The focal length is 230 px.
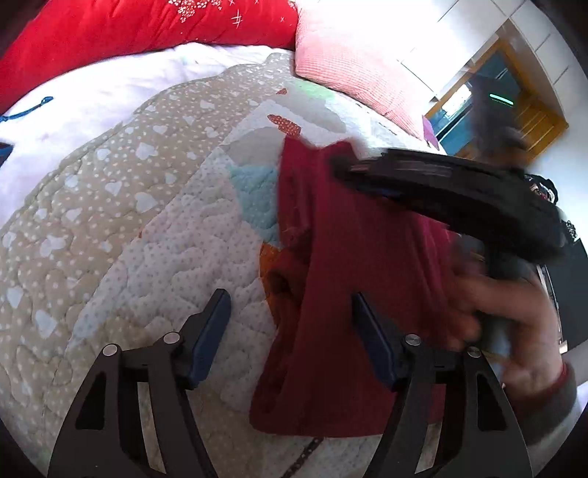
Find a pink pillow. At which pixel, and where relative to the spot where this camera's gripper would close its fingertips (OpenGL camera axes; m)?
(349,62), offset (0.119, 0.396, -0.213)

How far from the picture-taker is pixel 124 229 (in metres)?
0.10

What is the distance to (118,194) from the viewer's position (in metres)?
0.11

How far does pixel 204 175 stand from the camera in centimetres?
15.2

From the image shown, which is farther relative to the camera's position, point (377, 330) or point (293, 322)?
point (293, 322)

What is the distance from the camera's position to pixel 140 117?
0.14m

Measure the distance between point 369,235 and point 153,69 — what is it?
332 millimetres

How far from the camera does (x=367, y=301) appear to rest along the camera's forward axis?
4.13 inches

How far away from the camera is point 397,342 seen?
7.4 cm

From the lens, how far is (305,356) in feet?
0.32

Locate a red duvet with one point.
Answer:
(128, 33)

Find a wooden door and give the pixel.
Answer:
[532, 110]

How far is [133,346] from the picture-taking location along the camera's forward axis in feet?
0.26

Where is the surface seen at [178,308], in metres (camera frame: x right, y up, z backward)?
(-0.057, -0.034, -0.101)

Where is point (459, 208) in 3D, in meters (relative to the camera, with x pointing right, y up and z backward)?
(0.083, 0.016, -0.088)

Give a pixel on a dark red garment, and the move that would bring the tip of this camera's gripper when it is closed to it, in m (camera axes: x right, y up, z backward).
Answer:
[367, 276], offset (0.048, 0.013, -0.005)

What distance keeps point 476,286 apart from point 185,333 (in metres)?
0.16

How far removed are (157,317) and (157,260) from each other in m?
0.03

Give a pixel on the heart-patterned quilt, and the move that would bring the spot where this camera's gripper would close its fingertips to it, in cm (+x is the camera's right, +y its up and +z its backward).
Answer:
(146, 239), offset (-8.0, 3.6, 2.2)

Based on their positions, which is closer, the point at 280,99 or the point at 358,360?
the point at 358,360

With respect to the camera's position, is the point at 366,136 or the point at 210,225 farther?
the point at 366,136

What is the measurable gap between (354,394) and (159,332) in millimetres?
104
